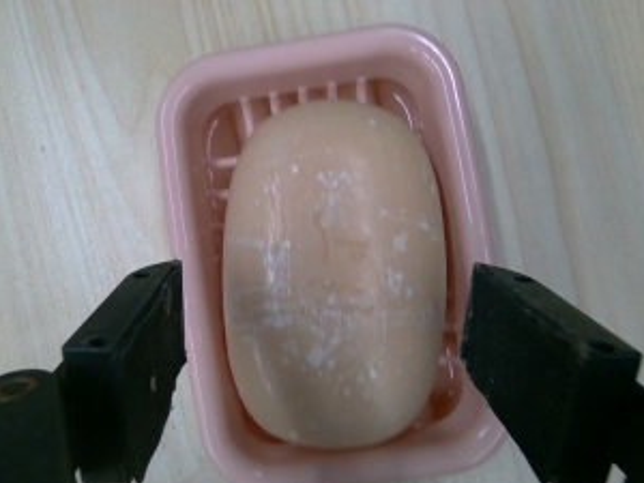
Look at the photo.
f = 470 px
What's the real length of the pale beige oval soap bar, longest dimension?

The estimated length of the pale beige oval soap bar is 89 mm.

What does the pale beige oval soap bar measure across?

The pale beige oval soap bar is roughly 56 mm across.

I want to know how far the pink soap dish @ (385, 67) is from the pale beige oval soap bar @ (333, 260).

The distance from the pink soap dish @ (385, 67) to the pale beige oval soap bar @ (333, 260) is 59 mm.

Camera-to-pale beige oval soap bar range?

Along the camera's viewing axis, the pale beige oval soap bar is 113 mm out.

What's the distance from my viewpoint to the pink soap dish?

The range from the camera to the pink soap dish is 130 mm.

